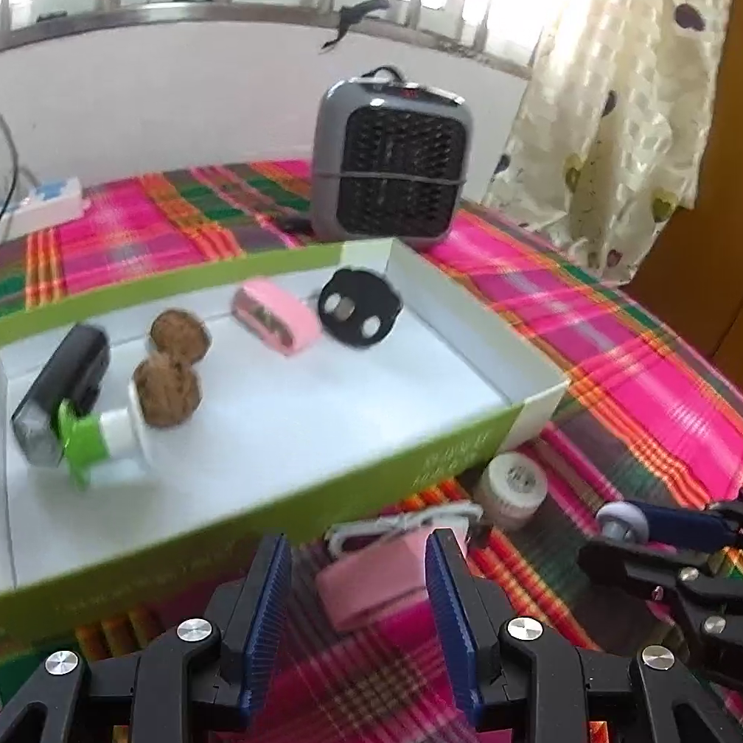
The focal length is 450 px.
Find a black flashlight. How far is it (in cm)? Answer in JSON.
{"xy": [63, 383], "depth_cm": 15.2}
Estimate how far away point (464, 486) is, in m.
0.187
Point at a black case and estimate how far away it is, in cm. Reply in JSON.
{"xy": [358, 306], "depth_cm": 22.9}
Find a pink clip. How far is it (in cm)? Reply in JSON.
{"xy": [277, 317], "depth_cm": 21.1}
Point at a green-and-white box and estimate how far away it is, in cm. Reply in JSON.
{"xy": [417, 457], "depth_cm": 15.1}
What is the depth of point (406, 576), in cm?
13.3
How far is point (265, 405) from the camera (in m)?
0.199
